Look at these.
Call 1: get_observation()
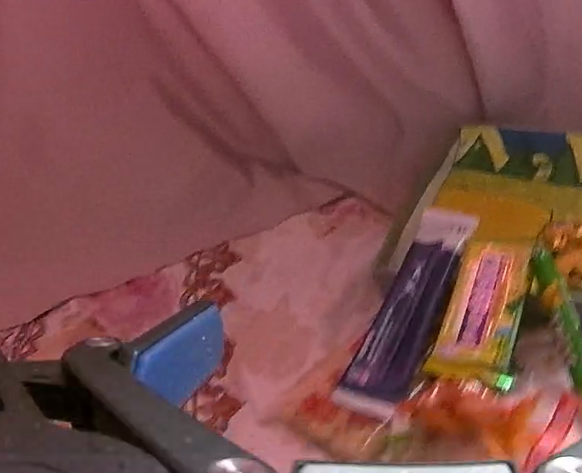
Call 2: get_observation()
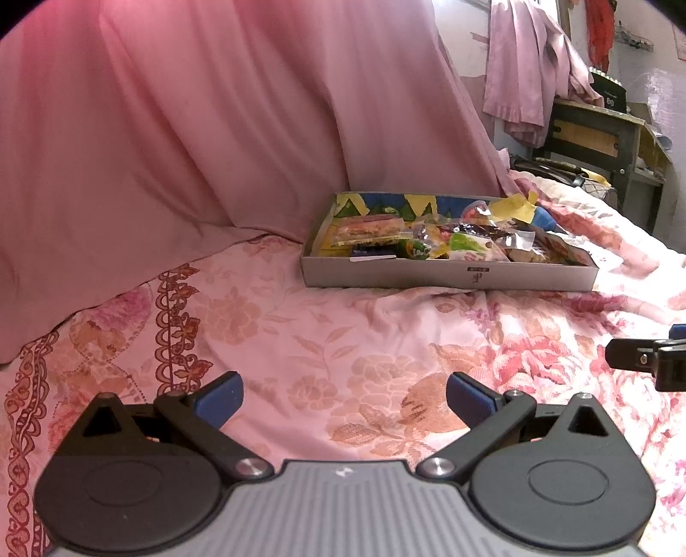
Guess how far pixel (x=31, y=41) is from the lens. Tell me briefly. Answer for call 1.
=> Roughly 19.9 in from the viewpoint.
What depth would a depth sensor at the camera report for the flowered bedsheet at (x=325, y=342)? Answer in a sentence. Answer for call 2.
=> I'd say 10.5 in.
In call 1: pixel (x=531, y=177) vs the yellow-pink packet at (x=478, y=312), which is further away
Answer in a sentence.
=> Pixel (x=531, y=177) is the farther one.
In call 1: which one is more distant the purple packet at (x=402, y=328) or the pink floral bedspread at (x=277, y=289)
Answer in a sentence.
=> The farther one is the pink floral bedspread.
